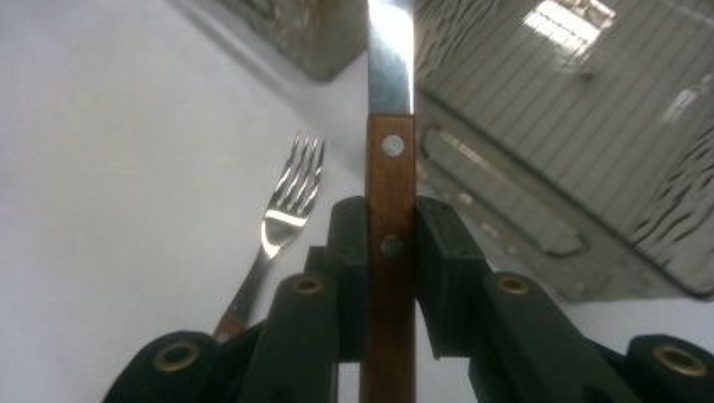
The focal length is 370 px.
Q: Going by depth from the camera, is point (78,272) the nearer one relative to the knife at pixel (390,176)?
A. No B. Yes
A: A
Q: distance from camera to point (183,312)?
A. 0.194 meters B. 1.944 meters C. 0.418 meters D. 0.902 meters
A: A
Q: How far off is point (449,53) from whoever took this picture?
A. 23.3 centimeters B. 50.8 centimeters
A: A
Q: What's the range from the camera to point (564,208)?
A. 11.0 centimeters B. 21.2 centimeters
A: B
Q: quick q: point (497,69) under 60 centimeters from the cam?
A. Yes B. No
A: A
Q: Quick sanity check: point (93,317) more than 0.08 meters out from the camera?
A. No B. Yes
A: B
